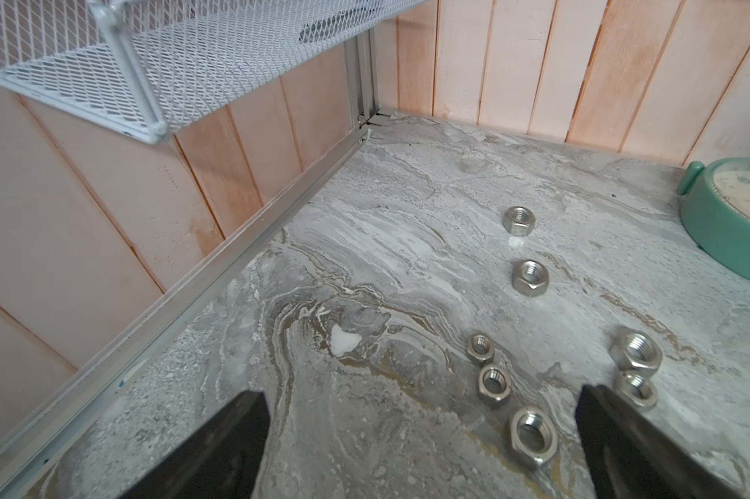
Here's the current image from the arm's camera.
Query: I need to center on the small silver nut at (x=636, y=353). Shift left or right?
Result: right
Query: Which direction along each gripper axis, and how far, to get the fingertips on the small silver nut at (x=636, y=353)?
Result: right by 5 in, down by 3 in, forward by 3 in
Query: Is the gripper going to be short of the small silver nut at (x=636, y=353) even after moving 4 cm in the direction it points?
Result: yep
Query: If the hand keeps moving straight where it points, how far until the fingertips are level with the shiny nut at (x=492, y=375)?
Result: roughly 3 in
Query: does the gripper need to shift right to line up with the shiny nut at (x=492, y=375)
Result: yep
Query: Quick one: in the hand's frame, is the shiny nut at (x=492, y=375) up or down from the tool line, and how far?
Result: down by 3 in
